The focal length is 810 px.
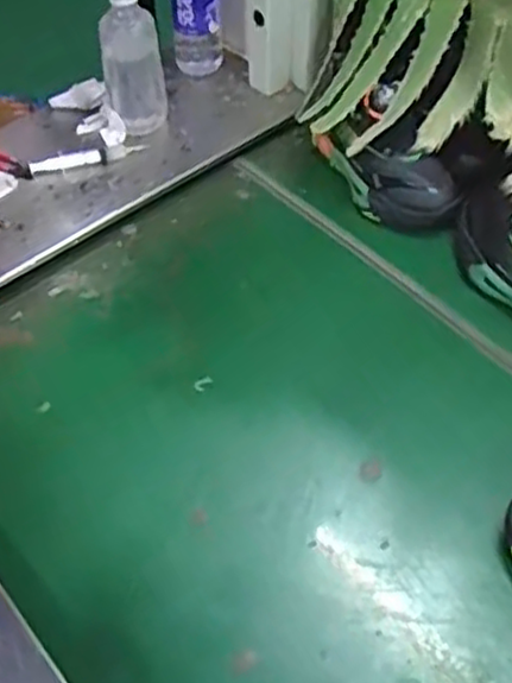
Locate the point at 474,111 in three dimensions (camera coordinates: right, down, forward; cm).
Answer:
(22.3, -23.5, 83.6)

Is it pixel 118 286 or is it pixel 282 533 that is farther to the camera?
pixel 118 286

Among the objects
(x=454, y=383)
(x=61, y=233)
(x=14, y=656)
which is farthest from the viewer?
(x=61, y=233)

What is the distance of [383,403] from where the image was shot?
776 millimetres

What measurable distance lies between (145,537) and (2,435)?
177mm

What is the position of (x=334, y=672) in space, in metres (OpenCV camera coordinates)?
(0.059, 0.251, 0.632)

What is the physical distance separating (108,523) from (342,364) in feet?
0.885

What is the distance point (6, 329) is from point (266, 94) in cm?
43.1

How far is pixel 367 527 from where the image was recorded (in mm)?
690

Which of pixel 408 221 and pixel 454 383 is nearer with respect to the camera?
pixel 454 383

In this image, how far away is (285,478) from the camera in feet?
2.374

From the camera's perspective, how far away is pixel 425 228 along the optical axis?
89.5 centimetres

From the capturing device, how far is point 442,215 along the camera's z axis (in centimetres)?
87.3

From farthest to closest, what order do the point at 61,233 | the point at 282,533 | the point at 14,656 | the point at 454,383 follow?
1. the point at 61,233
2. the point at 454,383
3. the point at 282,533
4. the point at 14,656

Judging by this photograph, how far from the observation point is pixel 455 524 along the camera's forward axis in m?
0.693

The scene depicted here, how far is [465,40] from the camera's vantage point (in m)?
0.806

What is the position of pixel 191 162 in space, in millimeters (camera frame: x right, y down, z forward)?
(-75, -209, 941)

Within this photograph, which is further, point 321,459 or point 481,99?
point 481,99

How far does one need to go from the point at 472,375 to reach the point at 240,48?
1.677 ft

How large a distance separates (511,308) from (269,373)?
25.2 centimetres

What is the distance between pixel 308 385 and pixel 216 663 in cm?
26.6

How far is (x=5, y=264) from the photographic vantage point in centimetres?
83.0

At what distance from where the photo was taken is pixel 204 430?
0.752 meters
